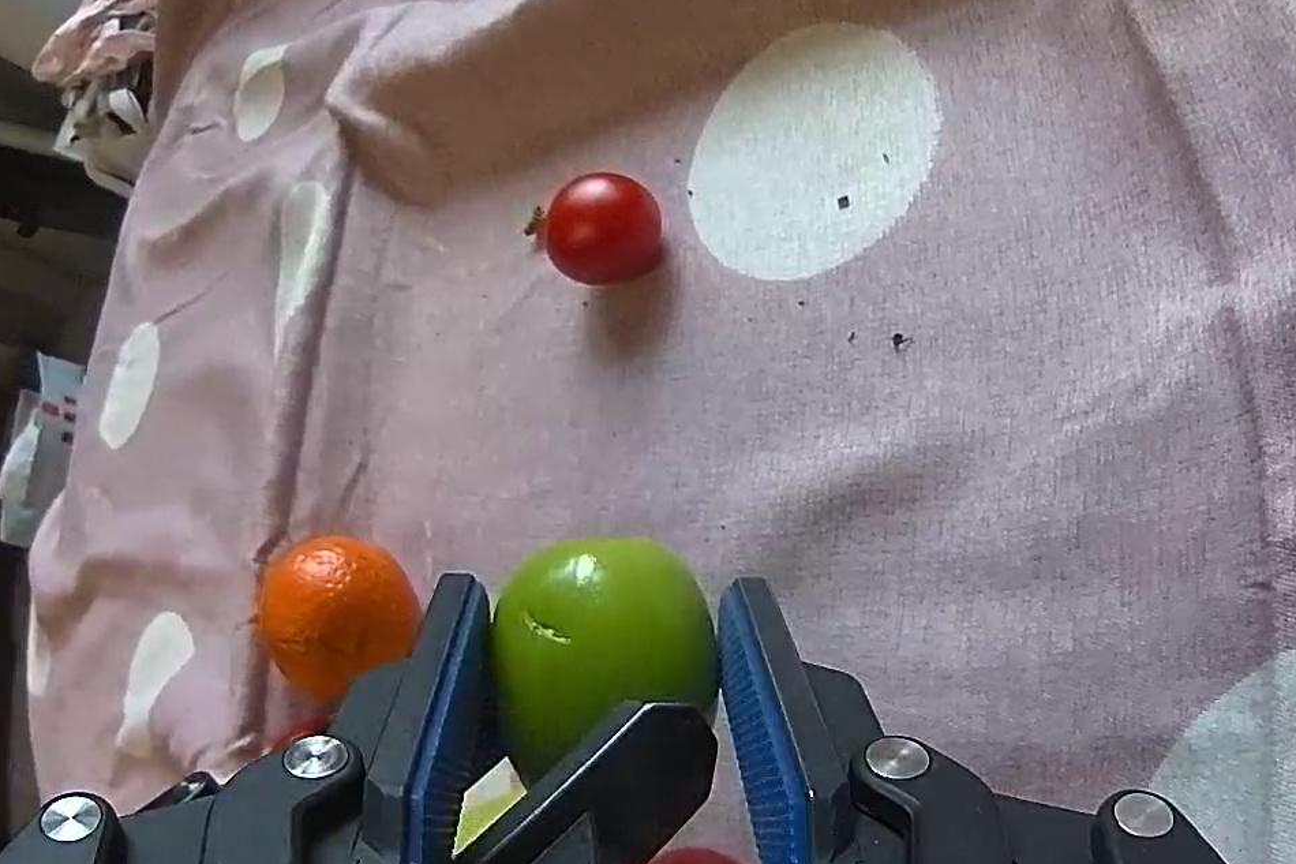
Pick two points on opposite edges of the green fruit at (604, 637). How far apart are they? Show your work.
Real size ≈ 3.1 cm
Edges: (496, 683), (703, 596)
Size in the image = √((703 − 496)² + (683 − 596)²) = 225 px
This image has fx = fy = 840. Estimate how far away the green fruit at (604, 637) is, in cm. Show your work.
Distance = focal length × real size / size in the image = 840 × 3.1 / 225 = 11.6 cm
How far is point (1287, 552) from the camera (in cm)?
8.8
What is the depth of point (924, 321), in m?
0.16
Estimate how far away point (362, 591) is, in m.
0.20
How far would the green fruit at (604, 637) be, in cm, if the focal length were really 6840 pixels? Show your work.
Distance = focal length × real size / size in the image = 6840 × 3.1 / 225 = 94.2 cm
